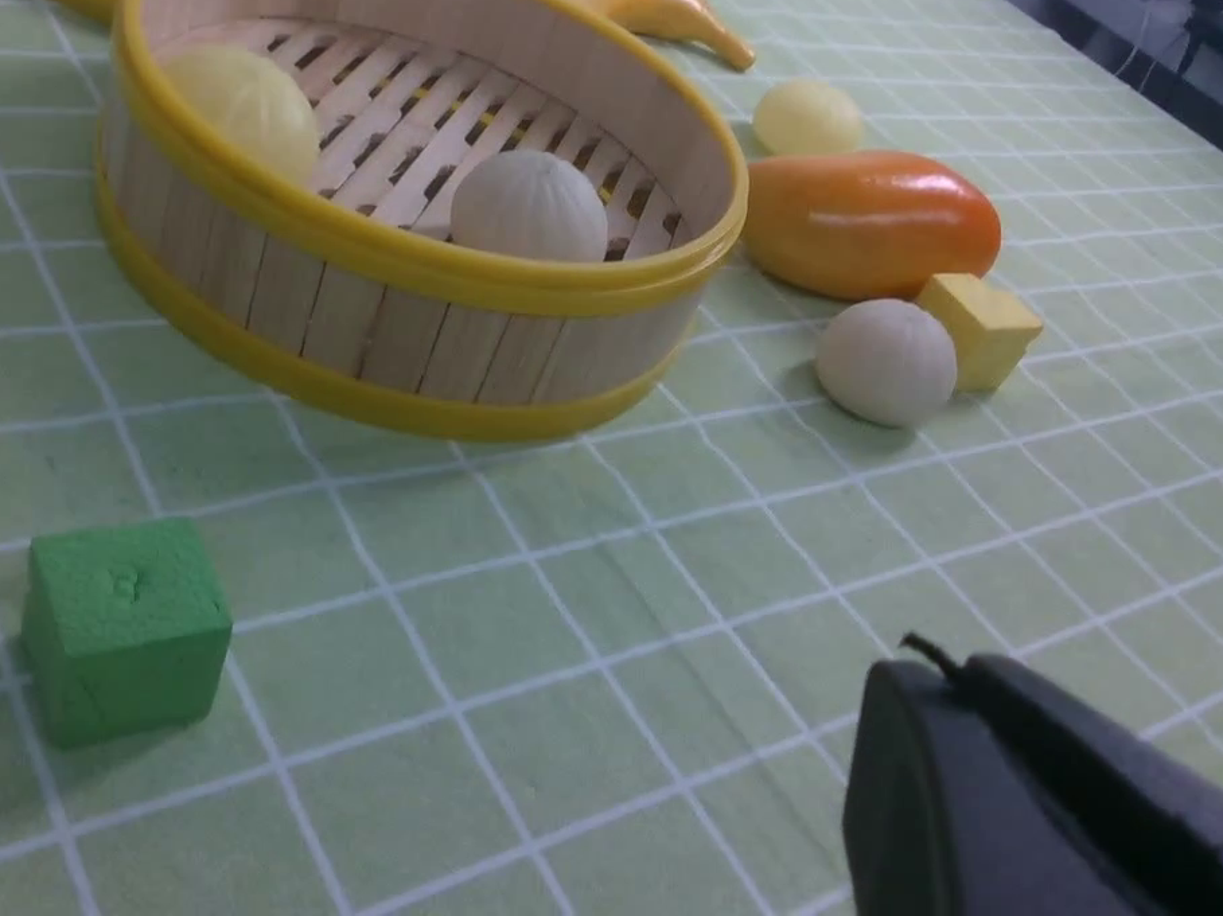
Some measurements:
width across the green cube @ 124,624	45 mm
